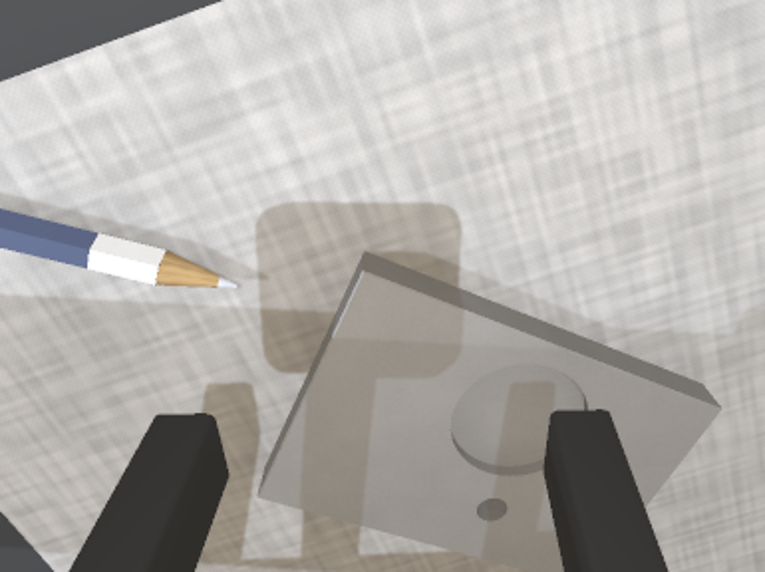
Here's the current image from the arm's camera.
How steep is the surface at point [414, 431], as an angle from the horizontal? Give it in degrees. Roughly 0 degrees.
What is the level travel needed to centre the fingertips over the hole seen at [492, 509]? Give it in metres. Roughly 0.063 m.
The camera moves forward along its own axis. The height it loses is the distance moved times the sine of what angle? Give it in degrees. Roughly 63 degrees.
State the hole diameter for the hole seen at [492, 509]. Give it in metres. Roughly 0.009 m.
